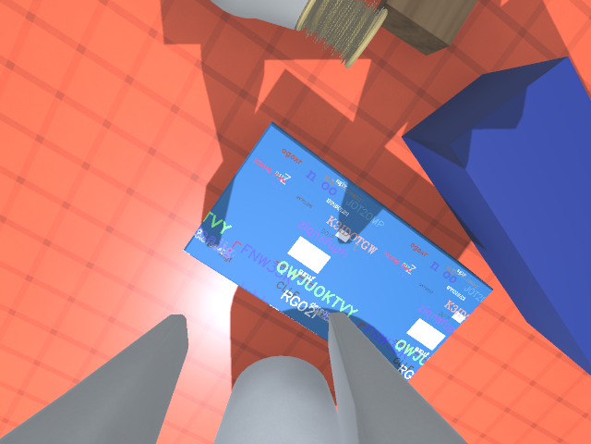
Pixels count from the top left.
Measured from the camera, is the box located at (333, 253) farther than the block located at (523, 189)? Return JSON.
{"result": true}
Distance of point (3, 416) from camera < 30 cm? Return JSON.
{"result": true}
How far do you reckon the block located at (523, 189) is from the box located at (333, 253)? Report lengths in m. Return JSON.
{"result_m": 0.074}
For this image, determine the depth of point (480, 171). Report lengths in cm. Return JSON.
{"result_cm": 13.0}
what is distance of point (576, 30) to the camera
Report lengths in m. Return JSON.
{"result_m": 0.167}
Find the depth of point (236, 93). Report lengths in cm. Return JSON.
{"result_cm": 16.9}
